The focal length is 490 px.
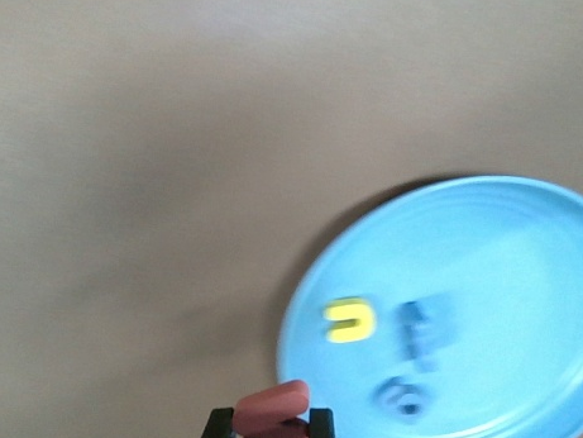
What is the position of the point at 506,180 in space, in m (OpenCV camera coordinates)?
(0.099, -0.018, 0.223)

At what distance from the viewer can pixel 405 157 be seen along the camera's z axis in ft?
0.80

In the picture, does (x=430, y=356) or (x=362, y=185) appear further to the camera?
(x=430, y=356)

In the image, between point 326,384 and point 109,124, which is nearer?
point 109,124

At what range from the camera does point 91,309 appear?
0.871 ft

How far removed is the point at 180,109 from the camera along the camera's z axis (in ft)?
0.76

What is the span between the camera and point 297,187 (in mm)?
247

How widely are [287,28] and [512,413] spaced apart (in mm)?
256

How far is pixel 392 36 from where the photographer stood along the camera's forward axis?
225 mm

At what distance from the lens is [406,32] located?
224 mm

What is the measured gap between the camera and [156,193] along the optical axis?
245mm

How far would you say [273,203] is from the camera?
249 mm

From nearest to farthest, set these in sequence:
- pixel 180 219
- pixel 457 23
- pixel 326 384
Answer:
1. pixel 457 23
2. pixel 180 219
3. pixel 326 384

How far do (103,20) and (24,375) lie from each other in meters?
0.20

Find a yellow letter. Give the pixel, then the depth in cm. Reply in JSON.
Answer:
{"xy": [345, 320], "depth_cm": 26.6}

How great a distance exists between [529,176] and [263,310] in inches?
6.16

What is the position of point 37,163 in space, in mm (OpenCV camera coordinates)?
(-122, -26, 239)

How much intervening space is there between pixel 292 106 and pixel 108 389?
0.19 meters

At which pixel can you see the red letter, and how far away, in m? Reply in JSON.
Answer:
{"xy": [272, 436], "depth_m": 0.142}
